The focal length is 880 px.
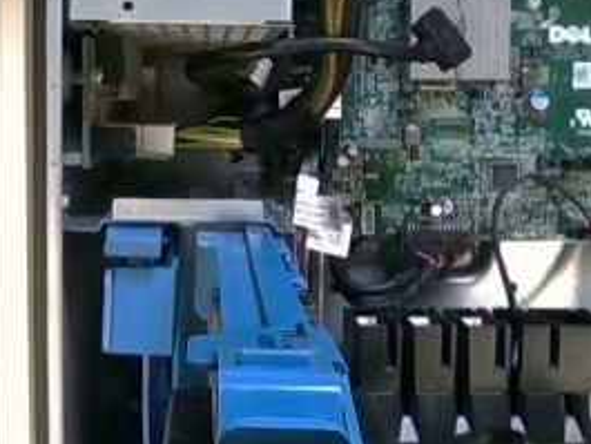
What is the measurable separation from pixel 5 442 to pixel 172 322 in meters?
0.199

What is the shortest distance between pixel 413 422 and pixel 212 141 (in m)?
0.130

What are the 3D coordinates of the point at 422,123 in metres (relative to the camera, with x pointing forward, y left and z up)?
(0.405, -0.057, 0.045)

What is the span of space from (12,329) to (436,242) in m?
0.203

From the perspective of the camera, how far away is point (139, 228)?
0.259m

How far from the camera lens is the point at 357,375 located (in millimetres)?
341

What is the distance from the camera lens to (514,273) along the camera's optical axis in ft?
1.411

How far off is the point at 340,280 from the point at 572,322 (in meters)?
0.105

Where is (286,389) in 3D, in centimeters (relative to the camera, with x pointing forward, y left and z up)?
(12.5, 0.1, -2.3)

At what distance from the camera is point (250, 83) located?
1.270 ft

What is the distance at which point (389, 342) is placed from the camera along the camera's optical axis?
0.341 metres

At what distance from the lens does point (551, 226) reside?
1.370ft

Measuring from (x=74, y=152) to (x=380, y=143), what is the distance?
173 millimetres

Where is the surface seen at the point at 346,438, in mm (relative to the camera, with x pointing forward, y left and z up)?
(119, -7, -29)

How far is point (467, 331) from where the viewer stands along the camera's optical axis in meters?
0.340

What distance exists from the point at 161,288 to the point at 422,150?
182mm

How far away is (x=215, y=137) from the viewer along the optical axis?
32.4 cm

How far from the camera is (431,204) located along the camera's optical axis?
407mm
